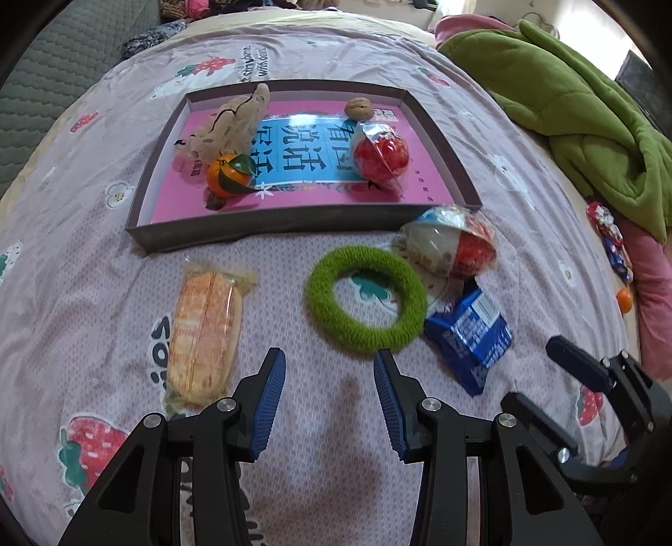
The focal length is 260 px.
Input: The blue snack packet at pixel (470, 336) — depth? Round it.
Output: around 6 inches
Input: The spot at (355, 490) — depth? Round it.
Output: around 5 inches
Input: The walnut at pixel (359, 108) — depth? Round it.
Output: around 10 inches
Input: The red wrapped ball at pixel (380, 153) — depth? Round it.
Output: around 7 inches
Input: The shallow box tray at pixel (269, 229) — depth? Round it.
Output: around 7 inches
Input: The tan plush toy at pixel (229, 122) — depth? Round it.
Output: around 7 inches
